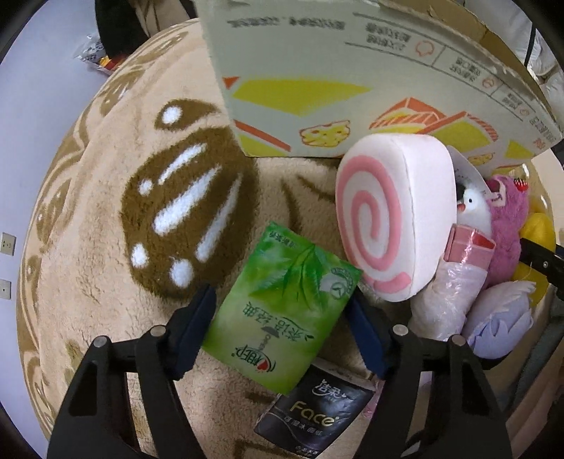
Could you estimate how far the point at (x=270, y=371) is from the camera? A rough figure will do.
Somewhere near 8cm.
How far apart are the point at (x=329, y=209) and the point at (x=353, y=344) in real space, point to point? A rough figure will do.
Somewhere around 9cm.
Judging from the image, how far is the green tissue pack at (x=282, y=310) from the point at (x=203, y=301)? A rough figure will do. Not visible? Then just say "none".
4cm
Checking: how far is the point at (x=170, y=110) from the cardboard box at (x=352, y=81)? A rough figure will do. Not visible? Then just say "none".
Looks like 16cm.
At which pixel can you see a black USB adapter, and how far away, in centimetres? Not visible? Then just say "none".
none
